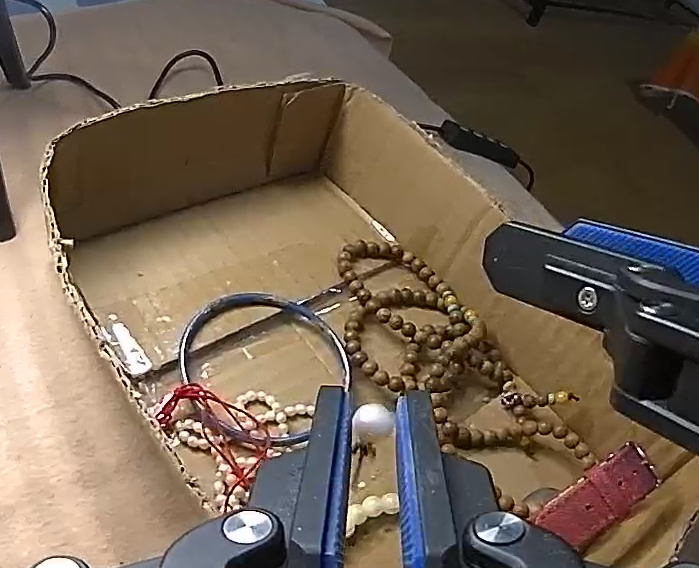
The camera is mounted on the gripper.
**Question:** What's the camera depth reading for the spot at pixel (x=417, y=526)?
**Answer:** 0.084 metres

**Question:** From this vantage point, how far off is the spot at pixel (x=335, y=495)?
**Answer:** 0.090 metres

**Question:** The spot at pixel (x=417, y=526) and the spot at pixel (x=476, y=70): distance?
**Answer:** 1.354 metres

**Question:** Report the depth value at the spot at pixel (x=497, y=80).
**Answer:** 1.297 metres

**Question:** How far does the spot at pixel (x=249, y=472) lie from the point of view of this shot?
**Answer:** 0.214 metres

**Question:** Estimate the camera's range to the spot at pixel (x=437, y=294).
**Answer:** 0.300 metres

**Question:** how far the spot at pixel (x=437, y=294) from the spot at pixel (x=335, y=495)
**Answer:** 0.216 metres

